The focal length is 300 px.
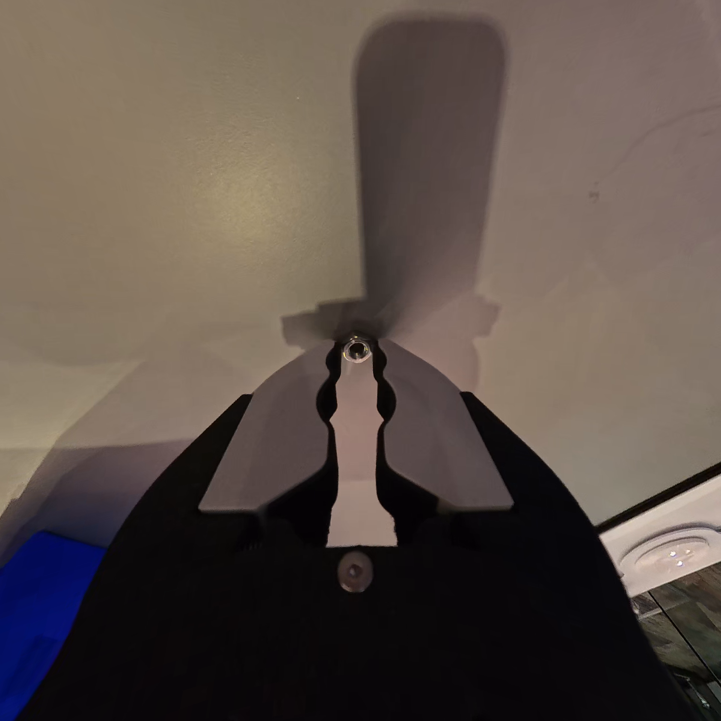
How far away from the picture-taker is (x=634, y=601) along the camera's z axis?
243.6cm

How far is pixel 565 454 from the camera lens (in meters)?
0.204

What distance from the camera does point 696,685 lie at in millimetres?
3418

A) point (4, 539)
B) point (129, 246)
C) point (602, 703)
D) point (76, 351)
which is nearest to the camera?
point (602, 703)

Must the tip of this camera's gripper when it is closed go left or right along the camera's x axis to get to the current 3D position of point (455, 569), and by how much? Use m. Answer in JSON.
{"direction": "right", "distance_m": 0.017}

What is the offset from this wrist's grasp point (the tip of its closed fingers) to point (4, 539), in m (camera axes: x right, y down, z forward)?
(-0.237, 0.126, 0.057)

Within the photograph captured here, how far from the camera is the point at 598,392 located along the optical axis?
0.580 feet

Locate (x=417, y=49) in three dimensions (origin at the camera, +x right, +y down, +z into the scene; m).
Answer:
(0.018, -0.097, 0.094)

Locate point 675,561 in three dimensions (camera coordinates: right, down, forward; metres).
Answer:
(0.292, 0.187, 0.281)

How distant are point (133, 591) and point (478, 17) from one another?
0.545 feet

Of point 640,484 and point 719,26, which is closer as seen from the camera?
point 719,26

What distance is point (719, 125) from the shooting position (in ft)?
0.365

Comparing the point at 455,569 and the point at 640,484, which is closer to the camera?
the point at 455,569

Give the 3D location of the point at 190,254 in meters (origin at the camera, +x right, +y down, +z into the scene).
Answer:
(-0.067, -0.042, 0.120)

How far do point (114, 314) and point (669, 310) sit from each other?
0.857 ft

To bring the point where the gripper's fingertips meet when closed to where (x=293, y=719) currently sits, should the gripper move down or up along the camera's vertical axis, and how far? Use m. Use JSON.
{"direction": "down", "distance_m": 0.050}

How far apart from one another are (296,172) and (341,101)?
0.026m

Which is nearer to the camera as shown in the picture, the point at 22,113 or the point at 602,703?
the point at 602,703

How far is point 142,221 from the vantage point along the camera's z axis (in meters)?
0.113

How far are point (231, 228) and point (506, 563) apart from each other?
0.430ft

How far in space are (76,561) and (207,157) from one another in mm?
262

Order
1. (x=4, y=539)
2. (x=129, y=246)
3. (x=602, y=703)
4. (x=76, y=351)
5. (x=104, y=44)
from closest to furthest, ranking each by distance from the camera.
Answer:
1. (x=602, y=703)
2. (x=104, y=44)
3. (x=129, y=246)
4. (x=76, y=351)
5. (x=4, y=539)

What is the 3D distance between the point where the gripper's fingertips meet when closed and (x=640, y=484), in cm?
25.2

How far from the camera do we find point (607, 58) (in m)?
0.099

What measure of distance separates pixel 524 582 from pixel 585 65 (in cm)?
15.0

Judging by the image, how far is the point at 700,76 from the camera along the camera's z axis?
4.06 inches

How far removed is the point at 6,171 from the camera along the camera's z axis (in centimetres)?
10.1
